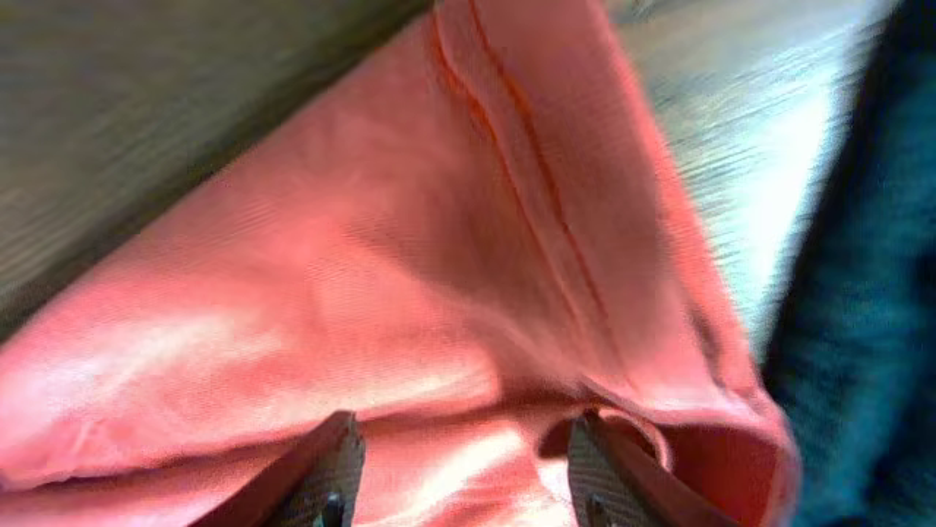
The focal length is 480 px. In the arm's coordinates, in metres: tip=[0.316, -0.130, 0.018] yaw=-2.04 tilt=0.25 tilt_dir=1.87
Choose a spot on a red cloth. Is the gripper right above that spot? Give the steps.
Red cloth: at (433, 270)
Where the gripper would land: (480, 357)
Offset right in the picture: about -0.011 m
Offset up in the picture: about 0.022 m
Picture right, in the arm's axes = (cos(yaw), sin(yaw)) = (cos(-2.04), sin(-2.04)) = (-0.452, -0.892)
Picture up, in the arm's axes = (-sin(yaw), cos(yaw)) = (0.892, -0.452)
Move = offset right * picture right + offset up * picture up = -0.011 * (-0.452, -0.892) + 0.022 * (0.892, -0.452) = (0.025, 0.000) m
Target = tip + move = (0.316, -0.130) + (0.025, 0.000) = (0.341, -0.130) m
Distance to move = sqrt(0.025^2 + 0.000^2) = 0.025 m
Lined up (within 0.02 m)? 0.025 >= 0.02, so no
